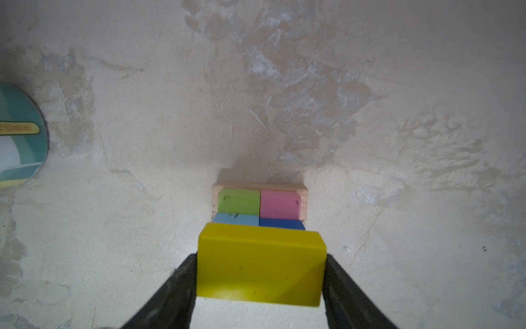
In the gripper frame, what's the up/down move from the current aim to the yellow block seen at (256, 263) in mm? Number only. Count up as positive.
8

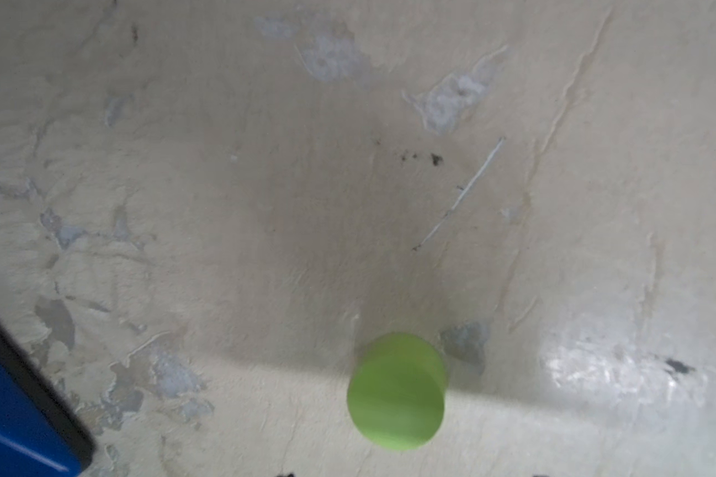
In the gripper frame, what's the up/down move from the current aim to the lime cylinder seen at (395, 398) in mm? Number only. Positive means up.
2

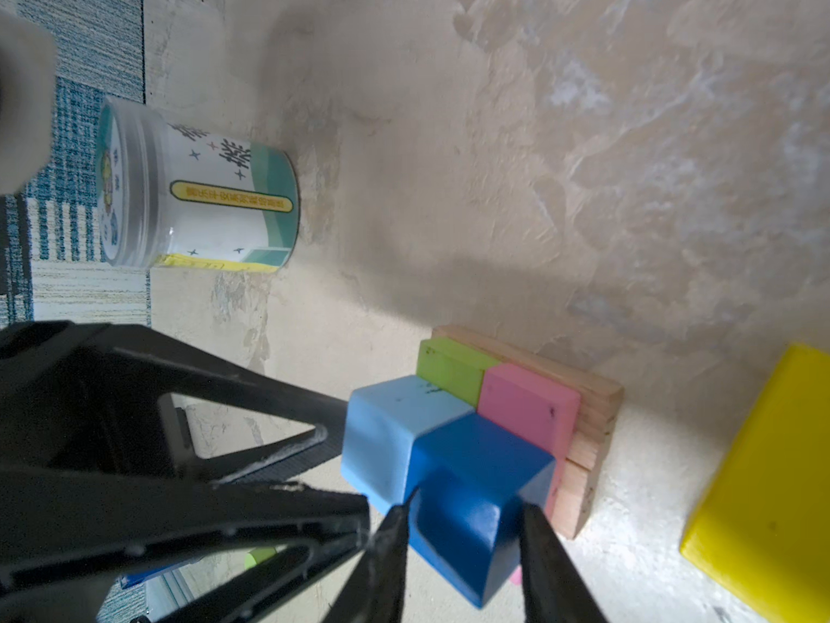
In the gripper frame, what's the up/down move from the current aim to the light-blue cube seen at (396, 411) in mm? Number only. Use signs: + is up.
14

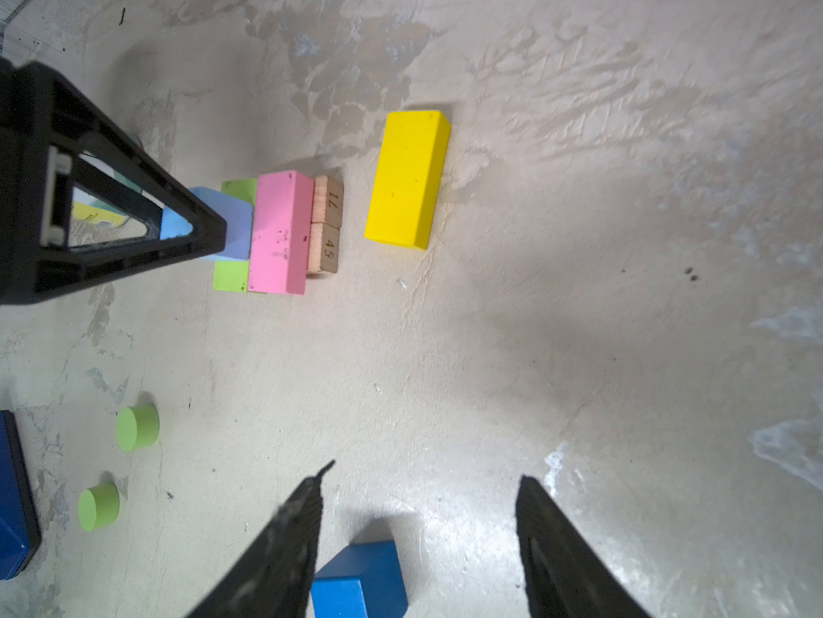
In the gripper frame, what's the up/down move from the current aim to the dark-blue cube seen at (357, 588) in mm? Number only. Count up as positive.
-82

